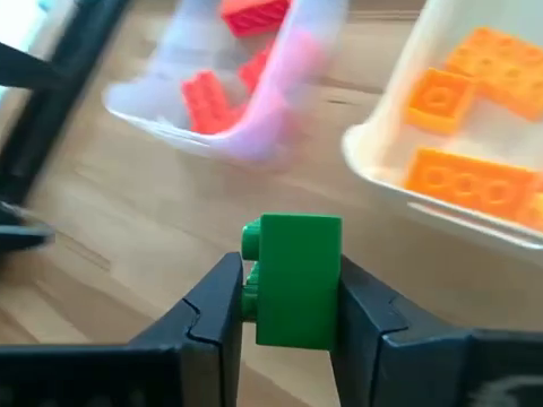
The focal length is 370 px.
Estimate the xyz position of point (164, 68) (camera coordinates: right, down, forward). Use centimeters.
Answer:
(-10.7, -13.5, 35.7)

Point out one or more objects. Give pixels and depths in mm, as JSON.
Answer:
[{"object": "green block", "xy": [299, 280], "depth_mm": 86}]

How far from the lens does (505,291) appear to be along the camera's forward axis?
22.4 cm

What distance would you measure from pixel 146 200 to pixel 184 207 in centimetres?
4.8

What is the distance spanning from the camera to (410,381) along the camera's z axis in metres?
0.053

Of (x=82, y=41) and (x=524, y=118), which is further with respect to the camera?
(x=82, y=41)

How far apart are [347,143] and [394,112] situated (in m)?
0.068

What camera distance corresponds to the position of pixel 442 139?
255mm

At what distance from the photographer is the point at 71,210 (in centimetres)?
38.5

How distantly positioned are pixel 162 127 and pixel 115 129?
0.561ft

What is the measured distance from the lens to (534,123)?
0.784 feet

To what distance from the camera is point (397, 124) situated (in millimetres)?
261

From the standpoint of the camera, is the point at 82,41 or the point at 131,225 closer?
the point at 131,225

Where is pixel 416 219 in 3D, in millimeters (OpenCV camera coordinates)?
(97, 11, 256)

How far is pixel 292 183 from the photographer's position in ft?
0.978

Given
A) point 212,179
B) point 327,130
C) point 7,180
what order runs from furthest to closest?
1. point 7,180
2. point 212,179
3. point 327,130

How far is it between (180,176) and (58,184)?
0.174m

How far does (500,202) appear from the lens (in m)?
0.212
